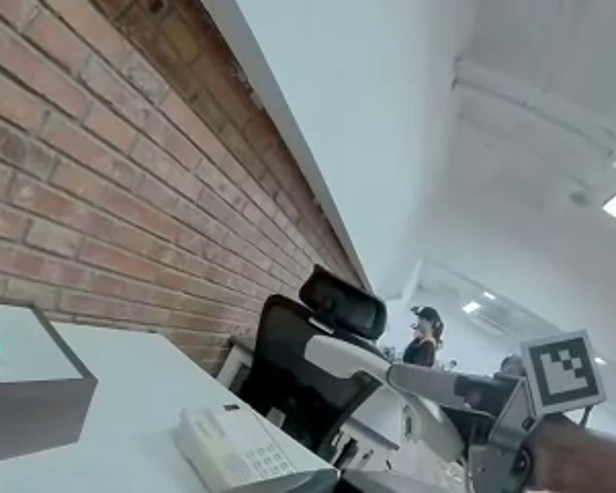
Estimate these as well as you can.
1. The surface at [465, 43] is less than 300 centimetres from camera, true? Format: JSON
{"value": true}
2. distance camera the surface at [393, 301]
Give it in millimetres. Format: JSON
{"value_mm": 3373}
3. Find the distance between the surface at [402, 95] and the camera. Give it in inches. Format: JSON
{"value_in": 52.9}
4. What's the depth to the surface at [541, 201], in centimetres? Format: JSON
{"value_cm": 273.0}
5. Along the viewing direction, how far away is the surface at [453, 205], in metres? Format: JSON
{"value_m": 3.320}
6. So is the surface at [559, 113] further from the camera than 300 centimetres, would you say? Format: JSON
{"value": false}
